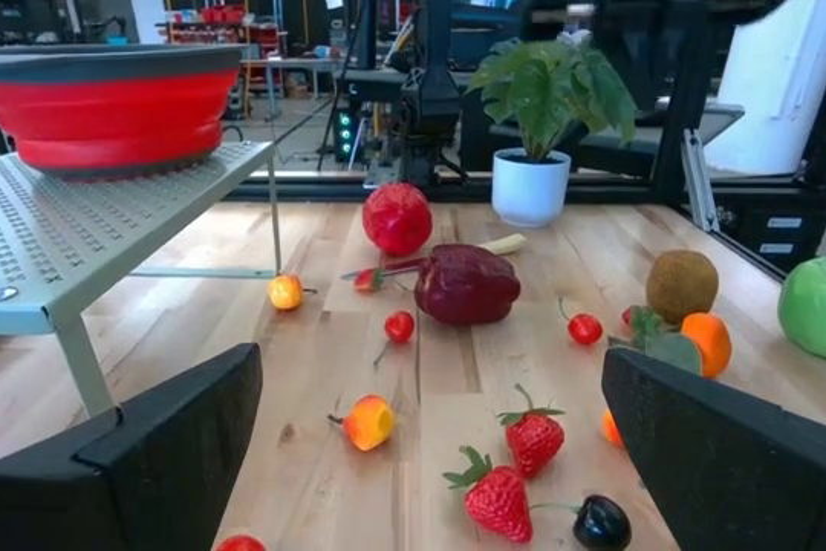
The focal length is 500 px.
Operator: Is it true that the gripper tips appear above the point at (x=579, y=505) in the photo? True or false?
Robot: True
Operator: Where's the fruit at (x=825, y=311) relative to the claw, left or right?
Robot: Right
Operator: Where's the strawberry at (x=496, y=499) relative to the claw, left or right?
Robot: Right
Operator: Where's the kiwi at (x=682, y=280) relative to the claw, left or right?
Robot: Right
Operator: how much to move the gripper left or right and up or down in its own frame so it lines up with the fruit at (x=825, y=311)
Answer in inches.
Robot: Right 13 in; down 4 in
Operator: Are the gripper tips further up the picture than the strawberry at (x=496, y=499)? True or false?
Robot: True
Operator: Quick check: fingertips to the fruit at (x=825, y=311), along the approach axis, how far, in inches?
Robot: About 10 in
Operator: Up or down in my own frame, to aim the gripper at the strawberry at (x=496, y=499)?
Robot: Down
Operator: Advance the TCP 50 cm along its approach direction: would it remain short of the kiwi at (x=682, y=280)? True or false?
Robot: False
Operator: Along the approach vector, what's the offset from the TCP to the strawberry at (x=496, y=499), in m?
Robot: About 0.09 m
